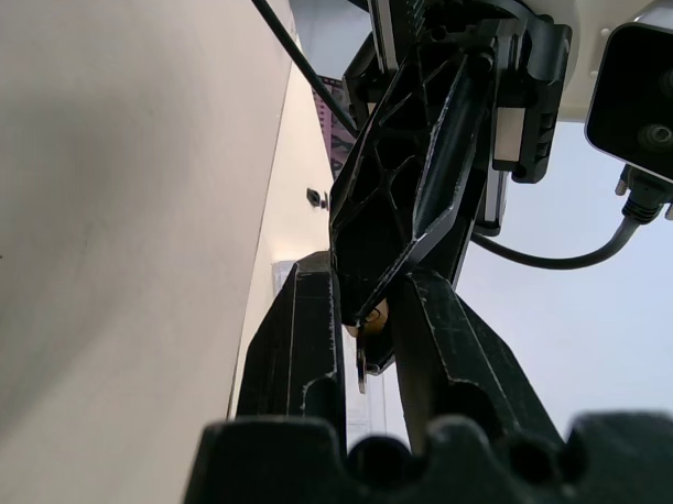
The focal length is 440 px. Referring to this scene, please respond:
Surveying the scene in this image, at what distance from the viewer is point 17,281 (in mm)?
155

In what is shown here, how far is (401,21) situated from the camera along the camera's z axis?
0.109 meters

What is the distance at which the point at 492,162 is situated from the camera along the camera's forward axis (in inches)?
5.41

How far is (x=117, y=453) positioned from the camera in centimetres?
20.3

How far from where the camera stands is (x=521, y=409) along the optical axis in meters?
0.061

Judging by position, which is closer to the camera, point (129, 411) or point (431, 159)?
point (431, 159)

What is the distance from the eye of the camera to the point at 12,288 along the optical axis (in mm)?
153

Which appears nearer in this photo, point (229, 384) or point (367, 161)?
point (367, 161)

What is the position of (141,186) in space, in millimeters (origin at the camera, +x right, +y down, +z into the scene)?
(-107, -36, 235)

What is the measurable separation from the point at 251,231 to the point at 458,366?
34.8cm

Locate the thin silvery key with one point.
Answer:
(360,374)

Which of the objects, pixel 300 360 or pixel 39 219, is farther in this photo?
pixel 39 219

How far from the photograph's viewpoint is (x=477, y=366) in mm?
65

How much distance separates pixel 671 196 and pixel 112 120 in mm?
239

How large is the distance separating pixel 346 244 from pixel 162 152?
210mm

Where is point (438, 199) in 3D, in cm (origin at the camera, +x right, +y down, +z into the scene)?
(2.1, -1.1, 9.2)

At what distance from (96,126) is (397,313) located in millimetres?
186

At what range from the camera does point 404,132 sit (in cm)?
9.6
